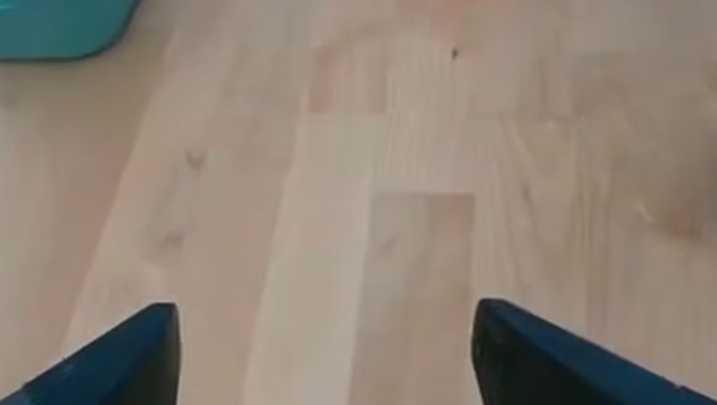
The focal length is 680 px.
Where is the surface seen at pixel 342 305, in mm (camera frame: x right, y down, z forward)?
(-8, 46, 302)

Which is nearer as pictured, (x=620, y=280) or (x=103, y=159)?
(x=620, y=280)

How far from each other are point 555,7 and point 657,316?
0.184 metres

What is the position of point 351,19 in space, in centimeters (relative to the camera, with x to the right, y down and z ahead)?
(-0.6, -10.7, 40.5)

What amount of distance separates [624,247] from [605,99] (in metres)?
0.083

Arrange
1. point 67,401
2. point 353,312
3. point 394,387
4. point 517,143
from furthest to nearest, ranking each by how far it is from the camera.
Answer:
1. point 517,143
2. point 353,312
3. point 394,387
4. point 67,401

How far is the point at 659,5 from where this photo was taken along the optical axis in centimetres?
37.8

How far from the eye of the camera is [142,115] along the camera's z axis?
0.384m

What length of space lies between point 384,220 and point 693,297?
0.426 feet

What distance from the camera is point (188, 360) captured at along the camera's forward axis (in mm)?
295

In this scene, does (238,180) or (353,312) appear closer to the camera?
(353,312)

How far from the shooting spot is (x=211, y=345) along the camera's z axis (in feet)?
0.978

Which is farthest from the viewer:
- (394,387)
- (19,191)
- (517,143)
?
(19,191)

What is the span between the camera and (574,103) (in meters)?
0.349

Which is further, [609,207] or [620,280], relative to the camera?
[609,207]

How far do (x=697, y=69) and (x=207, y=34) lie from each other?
0.879 ft

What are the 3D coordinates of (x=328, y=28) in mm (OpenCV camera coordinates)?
(-19, -102, 403)

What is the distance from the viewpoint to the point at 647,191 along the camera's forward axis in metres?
0.316

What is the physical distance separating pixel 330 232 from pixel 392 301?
0.047 meters

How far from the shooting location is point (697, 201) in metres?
0.310

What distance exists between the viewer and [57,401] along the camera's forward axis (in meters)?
0.067

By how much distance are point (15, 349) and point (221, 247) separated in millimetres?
112

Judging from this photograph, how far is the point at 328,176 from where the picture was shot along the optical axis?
1.125 feet
